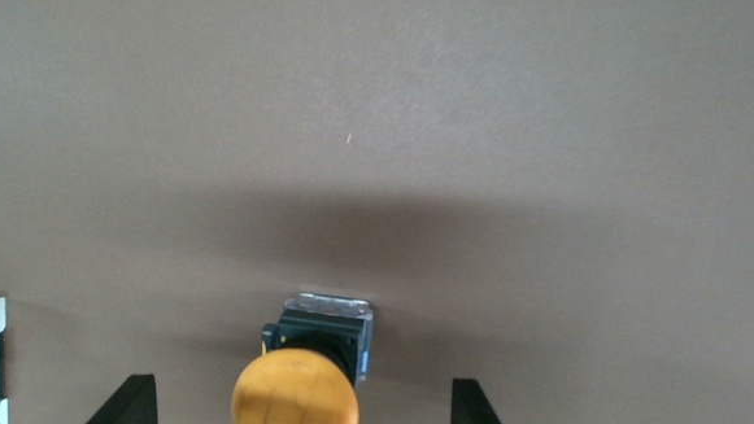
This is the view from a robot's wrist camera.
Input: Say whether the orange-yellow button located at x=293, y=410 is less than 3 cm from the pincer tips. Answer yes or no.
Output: yes
